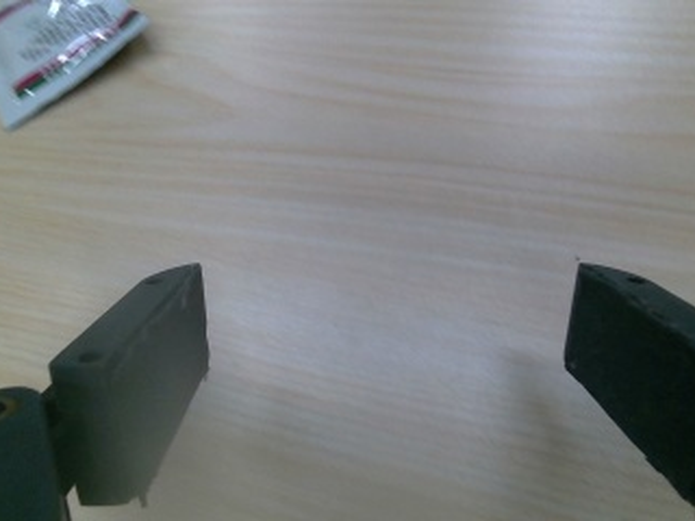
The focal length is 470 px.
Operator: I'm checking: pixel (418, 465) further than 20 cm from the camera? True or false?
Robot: false
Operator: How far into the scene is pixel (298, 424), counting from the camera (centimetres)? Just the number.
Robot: 12.1
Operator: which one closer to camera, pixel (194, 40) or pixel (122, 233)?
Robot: pixel (122, 233)
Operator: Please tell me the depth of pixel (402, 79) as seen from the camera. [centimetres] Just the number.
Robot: 17.2
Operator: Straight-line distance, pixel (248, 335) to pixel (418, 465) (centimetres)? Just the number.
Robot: 5.7
